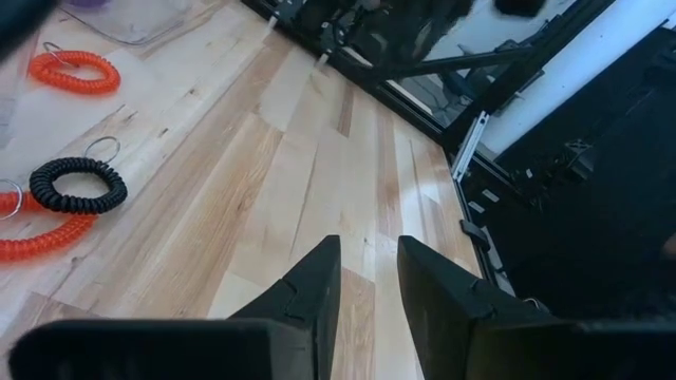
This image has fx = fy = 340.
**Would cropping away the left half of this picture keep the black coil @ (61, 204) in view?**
No.

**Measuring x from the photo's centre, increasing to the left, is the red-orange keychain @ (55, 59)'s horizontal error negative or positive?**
Positive.

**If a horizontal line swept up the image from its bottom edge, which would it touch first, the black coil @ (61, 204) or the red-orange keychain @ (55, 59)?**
The black coil.

